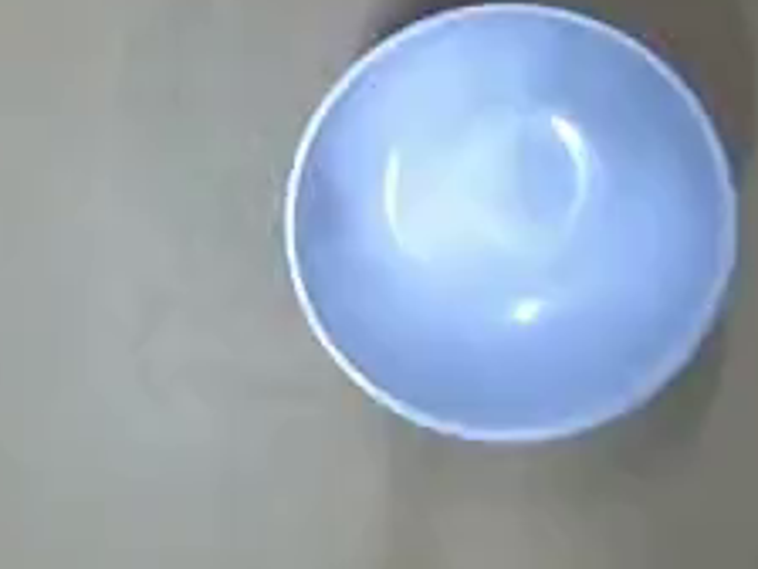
Operator: How about the purple bowl at column 516, row 225, does it exceed 300 mm across?
Robot: no
Operator: Depth reading at the purple bowl at column 516, row 225?
Robot: 437 mm
